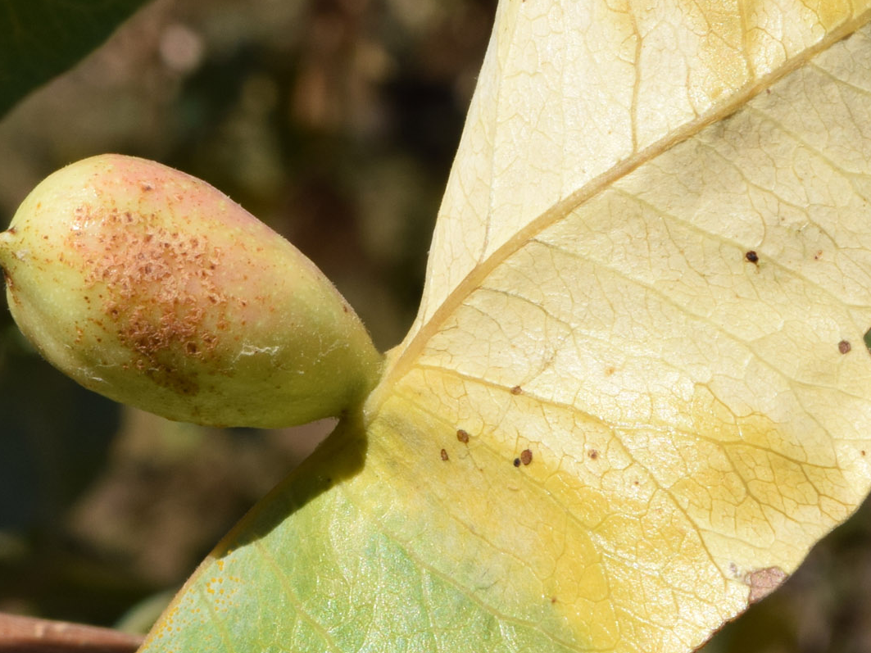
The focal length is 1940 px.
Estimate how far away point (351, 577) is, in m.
0.121
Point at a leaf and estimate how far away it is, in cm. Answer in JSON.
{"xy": [584, 367], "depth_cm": 11.8}
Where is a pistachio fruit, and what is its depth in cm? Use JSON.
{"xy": [179, 299], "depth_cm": 11.5}
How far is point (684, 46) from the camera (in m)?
0.116
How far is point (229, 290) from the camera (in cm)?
11.6
